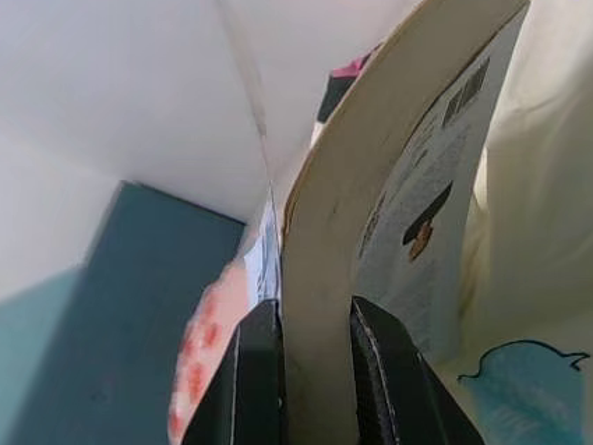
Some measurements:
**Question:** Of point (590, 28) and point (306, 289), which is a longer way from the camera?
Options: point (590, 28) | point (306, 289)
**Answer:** point (590, 28)

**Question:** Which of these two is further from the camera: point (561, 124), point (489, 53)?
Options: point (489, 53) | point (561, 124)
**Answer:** point (561, 124)

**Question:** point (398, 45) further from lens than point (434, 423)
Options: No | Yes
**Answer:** Yes

